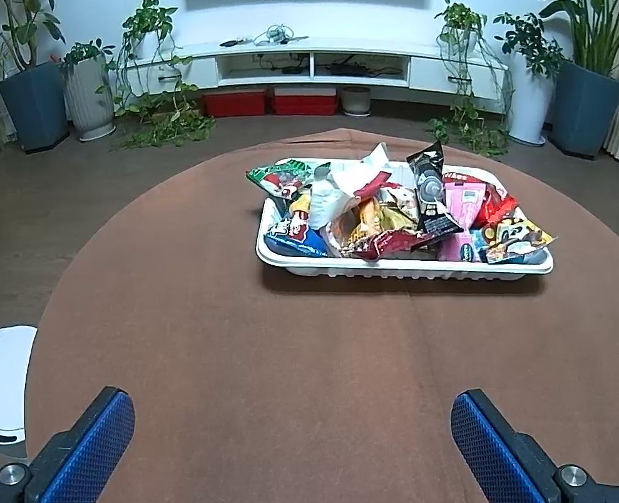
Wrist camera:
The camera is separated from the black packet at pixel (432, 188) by 16.7 inches.
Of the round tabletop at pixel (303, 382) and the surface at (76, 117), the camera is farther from the surface at (76, 117).
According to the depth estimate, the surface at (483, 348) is 12.6 inches from the camera.
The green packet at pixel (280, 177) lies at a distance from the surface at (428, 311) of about 9.4 inches.
